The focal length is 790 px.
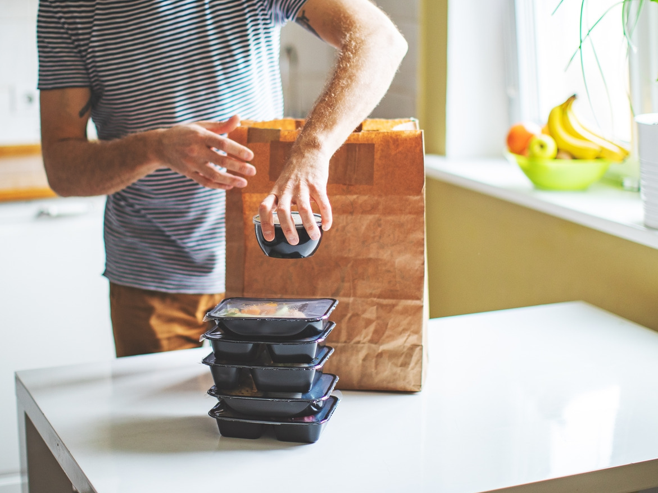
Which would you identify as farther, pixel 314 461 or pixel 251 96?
pixel 251 96

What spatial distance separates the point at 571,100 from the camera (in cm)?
178

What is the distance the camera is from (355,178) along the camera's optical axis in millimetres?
1012

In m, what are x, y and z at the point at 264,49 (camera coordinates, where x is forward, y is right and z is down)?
(1.47, -0.12, -0.37)

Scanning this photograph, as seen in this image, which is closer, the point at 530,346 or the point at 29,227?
the point at 530,346

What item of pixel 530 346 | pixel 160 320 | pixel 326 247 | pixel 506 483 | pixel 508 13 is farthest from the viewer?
pixel 508 13

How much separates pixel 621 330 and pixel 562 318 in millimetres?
99

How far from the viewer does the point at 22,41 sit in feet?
8.78

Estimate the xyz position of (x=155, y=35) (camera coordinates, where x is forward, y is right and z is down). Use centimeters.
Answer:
(140, -31, -38)

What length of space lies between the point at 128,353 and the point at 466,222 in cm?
95

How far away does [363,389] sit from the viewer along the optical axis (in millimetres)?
1071

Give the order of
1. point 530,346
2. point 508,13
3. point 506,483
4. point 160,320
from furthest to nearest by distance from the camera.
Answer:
point 508,13 > point 160,320 > point 530,346 > point 506,483

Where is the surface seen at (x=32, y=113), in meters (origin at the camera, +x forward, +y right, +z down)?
(2.73, -1.04, -0.47)

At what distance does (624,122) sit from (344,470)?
1.35 m

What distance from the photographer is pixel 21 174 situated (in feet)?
7.74

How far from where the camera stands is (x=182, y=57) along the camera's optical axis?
55.3 inches

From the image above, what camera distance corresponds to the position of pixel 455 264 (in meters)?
2.13

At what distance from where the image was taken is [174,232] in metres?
1.47

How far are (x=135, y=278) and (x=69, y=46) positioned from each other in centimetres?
45

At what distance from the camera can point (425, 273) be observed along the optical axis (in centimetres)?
103

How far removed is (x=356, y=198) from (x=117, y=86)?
644 millimetres

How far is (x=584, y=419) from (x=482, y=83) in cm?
138

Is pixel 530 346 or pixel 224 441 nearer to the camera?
pixel 224 441
